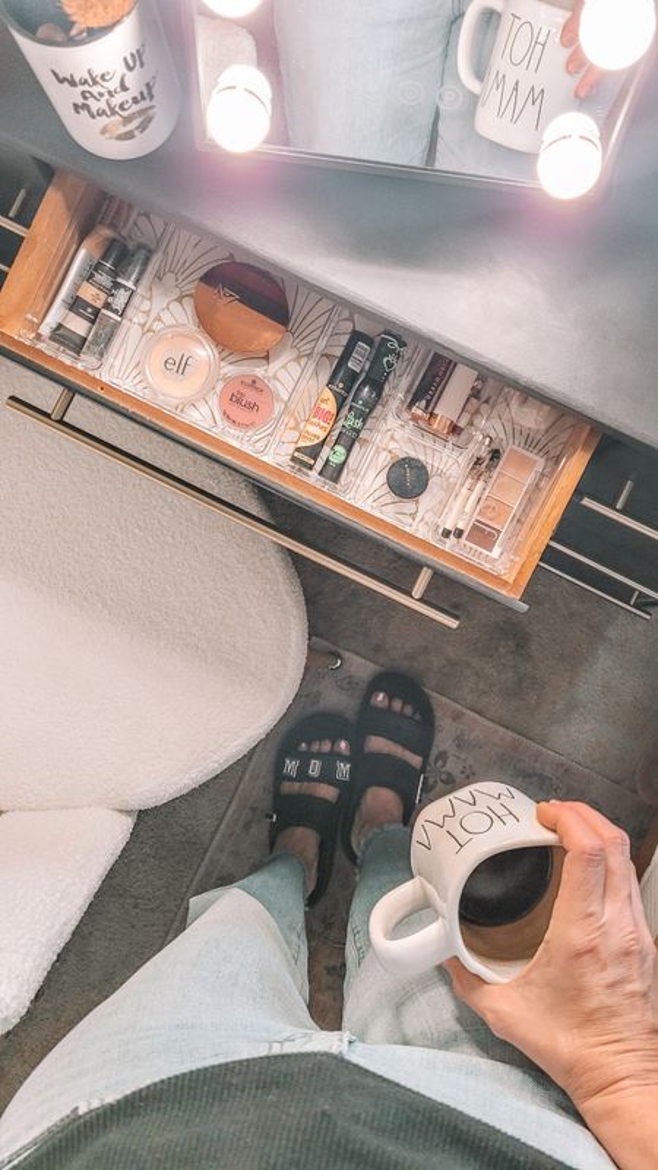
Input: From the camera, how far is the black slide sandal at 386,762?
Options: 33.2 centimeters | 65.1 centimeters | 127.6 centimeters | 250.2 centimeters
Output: 127.6 centimeters
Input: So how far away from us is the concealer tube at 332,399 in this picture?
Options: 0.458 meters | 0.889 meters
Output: 0.889 meters
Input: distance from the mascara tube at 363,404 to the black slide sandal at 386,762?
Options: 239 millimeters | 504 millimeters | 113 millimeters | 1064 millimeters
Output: 504 millimeters
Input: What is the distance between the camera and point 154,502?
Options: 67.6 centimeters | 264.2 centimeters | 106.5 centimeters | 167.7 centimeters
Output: 106.5 centimeters
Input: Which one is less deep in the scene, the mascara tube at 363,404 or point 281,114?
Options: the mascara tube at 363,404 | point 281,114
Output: point 281,114
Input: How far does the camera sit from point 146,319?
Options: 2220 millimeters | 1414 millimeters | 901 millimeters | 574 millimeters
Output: 901 millimeters
